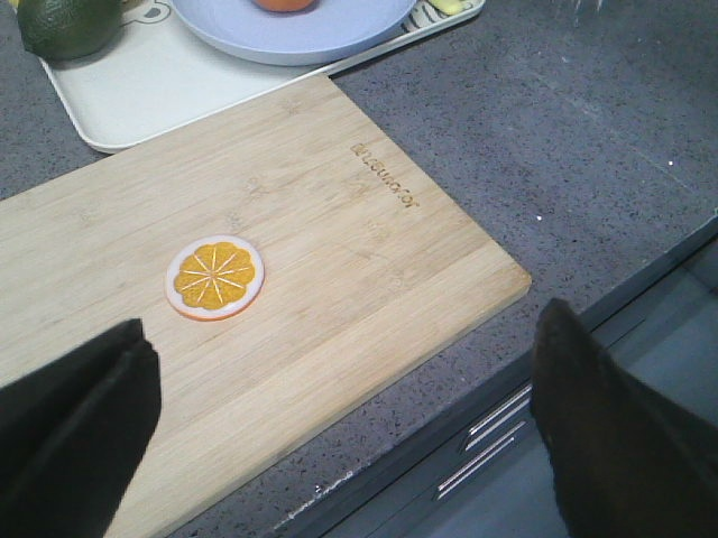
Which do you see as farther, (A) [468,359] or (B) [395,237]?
(B) [395,237]

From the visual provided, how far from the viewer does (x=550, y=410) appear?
9.9 centimetres

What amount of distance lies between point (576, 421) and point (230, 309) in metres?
0.247

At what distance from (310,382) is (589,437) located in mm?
219

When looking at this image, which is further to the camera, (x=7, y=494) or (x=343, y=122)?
(x=343, y=122)

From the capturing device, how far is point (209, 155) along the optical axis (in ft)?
1.274

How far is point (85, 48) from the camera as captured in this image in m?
0.452

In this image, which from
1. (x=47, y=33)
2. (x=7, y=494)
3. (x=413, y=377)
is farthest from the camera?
(x=47, y=33)

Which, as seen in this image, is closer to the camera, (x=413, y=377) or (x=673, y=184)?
(x=413, y=377)

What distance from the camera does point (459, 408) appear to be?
1.040 ft

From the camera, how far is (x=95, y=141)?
0.396 metres

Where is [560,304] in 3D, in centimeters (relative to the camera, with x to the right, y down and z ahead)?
(3.7, 1.1, 10.3)

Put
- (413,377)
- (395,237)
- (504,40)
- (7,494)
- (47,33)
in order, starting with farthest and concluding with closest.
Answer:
(504,40) > (47,33) > (395,237) > (413,377) > (7,494)

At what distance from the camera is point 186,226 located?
350 millimetres

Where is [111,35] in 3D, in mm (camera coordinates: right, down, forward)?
(-209, -176, 468)

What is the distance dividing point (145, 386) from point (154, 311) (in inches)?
9.30

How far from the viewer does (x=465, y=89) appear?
451 millimetres

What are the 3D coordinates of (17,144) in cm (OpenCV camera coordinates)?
(-25.5, -7.5, 41.3)

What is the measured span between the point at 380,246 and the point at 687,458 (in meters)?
0.279

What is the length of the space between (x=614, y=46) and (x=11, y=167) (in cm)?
49.2

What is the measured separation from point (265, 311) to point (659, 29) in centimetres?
43.4

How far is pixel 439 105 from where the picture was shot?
0.439 meters

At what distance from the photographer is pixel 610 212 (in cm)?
37.4
